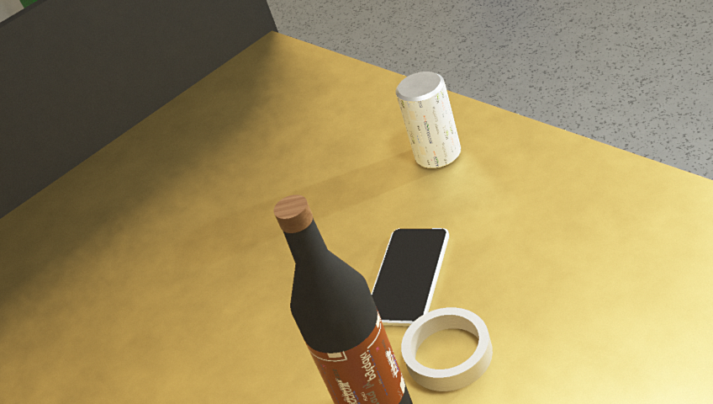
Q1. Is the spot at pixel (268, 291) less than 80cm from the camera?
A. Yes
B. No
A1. B

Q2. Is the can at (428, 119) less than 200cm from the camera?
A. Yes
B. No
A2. A

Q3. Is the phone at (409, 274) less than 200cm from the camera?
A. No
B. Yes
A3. B

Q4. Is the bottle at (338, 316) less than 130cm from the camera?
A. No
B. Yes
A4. B

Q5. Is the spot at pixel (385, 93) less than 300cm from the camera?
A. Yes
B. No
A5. A

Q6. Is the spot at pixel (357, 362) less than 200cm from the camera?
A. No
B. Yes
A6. B

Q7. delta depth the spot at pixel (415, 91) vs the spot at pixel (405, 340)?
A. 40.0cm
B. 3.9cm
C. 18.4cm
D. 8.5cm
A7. C

